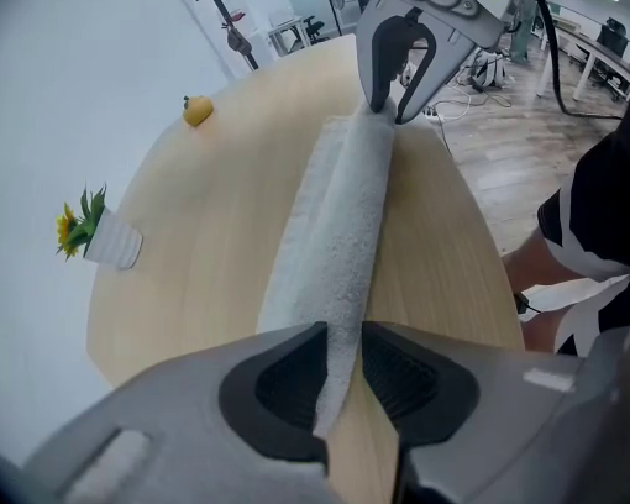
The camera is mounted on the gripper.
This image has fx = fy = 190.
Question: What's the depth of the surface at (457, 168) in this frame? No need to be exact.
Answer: Estimated at 13 centimetres.

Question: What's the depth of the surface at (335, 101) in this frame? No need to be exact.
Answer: Estimated at 23 centimetres.

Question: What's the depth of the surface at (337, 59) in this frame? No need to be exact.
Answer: Estimated at 31 centimetres.

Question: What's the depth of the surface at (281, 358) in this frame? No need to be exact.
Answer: Estimated at 7 centimetres.

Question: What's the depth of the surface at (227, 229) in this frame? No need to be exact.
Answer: Estimated at 22 centimetres.

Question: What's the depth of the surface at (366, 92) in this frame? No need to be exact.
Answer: Estimated at 14 centimetres.

